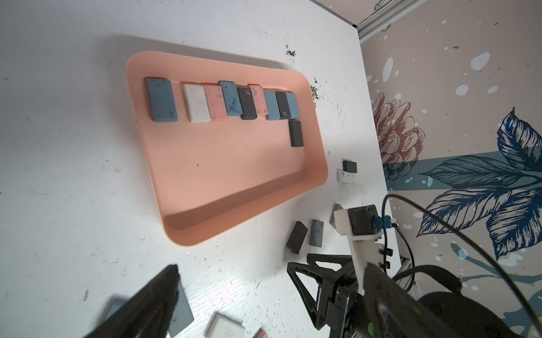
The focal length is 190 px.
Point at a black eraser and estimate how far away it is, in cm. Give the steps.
Location: (297, 237)
Opposite edges: (291, 251), (302, 224)
Span in the image = √((302 − 291)² + (251 − 224)²) = 29 px
Actual span ≈ 4.7 cm
Distance = focal length × actual span / span in the image = 190 × 4.7 / 29 = 30.8 cm
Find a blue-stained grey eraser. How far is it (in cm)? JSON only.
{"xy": [316, 237], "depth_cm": 35.6}
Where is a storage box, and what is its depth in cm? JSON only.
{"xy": [223, 166], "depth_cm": 26.1}
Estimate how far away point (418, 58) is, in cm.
53.6
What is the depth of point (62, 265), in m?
0.162
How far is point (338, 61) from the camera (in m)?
0.496
